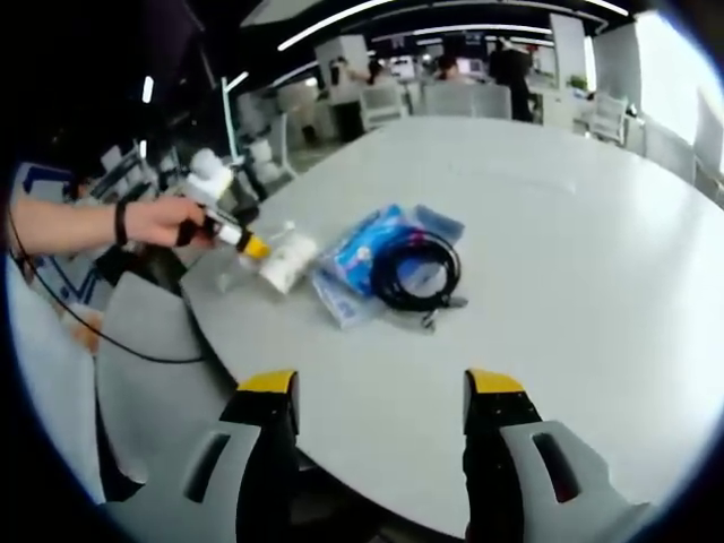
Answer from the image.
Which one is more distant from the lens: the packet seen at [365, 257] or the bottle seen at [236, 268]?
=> the bottle
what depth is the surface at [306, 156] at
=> roughly 343.2 cm
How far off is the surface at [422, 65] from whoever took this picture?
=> roughly 256.8 cm
